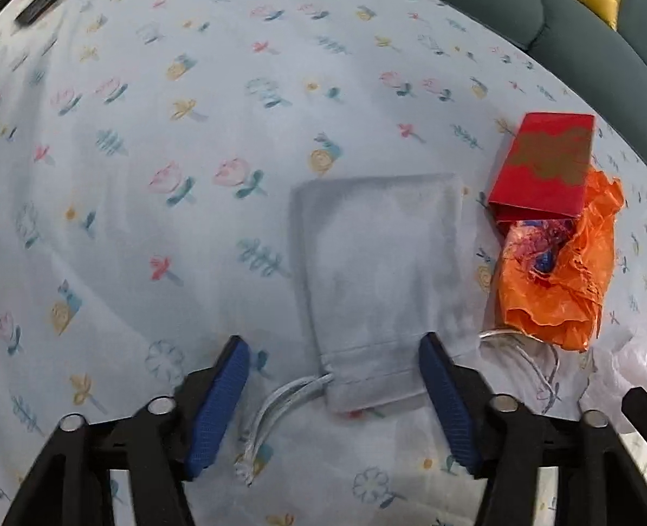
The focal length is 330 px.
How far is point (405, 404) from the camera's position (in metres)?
0.129

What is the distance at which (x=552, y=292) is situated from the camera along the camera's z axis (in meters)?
0.135

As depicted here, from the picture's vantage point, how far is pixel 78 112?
0.131 m

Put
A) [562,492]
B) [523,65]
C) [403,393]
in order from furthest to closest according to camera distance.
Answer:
[523,65], [403,393], [562,492]

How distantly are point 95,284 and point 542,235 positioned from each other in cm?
21.8

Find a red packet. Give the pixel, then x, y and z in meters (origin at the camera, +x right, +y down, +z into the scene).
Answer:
(545, 165), at (0.120, -0.052, 0.146)

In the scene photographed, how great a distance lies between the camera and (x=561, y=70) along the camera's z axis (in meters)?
0.448

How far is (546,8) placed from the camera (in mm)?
431

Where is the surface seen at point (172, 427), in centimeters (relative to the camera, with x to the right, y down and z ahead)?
(-3.8, 4.1, 7.1)

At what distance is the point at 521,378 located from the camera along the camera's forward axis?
0.142m

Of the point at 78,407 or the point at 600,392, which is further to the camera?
the point at 600,392

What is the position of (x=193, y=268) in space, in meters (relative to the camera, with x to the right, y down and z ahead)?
(-0.052, 0.002, 0.126)

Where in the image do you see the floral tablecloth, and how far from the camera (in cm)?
[115, 170], 12.9 cm

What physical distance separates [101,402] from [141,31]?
0.691 ft

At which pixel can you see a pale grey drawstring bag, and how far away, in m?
(377, 278), 0.136 m

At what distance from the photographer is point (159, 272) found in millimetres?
123

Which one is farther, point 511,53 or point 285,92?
point 511,53

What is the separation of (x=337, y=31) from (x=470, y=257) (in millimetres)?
162

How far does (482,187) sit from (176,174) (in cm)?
15.7

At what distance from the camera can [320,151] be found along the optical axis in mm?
151

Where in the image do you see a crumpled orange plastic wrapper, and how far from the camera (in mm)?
[562, 268], 145 mm
